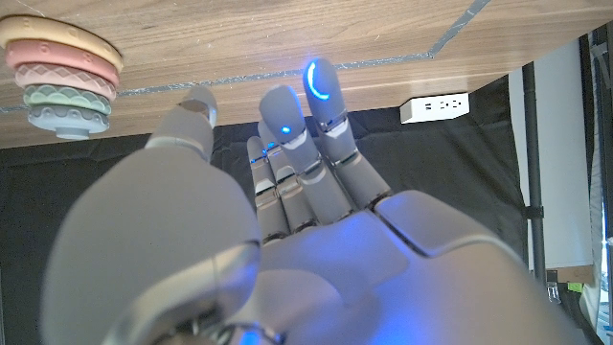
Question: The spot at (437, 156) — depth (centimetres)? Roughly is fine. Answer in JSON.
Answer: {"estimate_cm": 59}

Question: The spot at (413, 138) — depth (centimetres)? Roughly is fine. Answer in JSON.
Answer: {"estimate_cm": 60}

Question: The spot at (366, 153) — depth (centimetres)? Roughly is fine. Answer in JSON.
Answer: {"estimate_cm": 60}

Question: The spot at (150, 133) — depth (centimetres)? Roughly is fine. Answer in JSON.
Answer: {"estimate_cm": 62}

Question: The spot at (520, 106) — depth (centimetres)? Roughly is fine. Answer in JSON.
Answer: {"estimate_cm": 51}

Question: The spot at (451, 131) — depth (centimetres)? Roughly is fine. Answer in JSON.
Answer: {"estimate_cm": 58}

